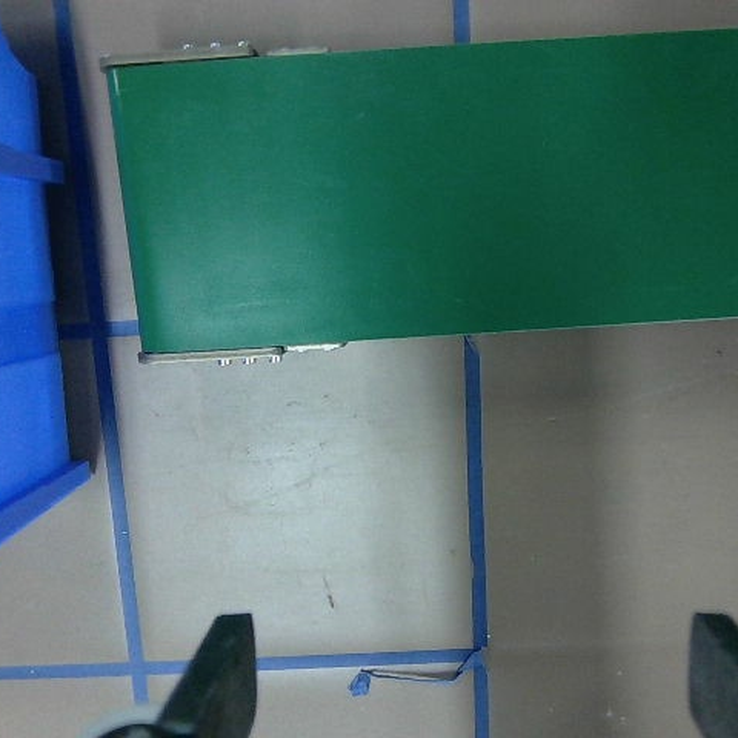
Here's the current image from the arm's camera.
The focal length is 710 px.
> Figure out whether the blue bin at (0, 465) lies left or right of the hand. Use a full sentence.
Relative to my fingers, the blue bin is on my left.
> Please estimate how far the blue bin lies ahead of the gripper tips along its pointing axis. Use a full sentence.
The forward distance from the fingertips along the tool axis to the blue bin is 22.5 centimetres.
